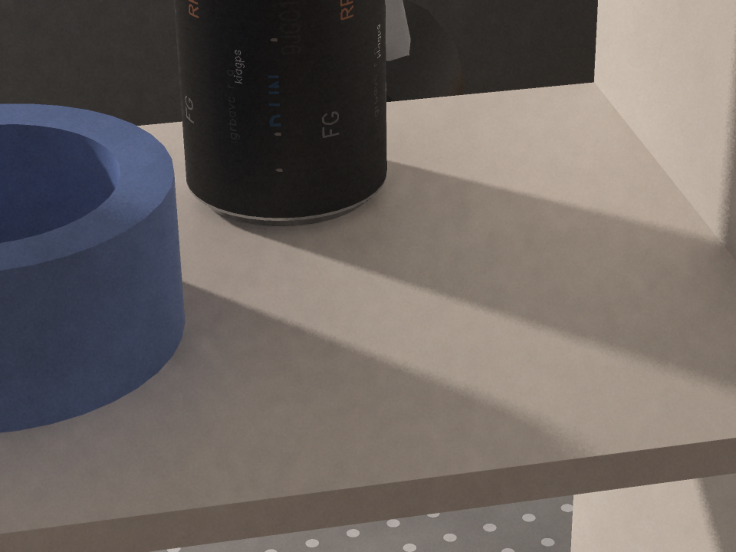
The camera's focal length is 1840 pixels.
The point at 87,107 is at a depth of 119.2cm.
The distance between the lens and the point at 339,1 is 54.8cm.
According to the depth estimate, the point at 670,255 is 56.2cm from the camera.
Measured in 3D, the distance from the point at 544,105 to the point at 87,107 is 58.6cm.
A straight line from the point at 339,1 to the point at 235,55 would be 3.5cm long.
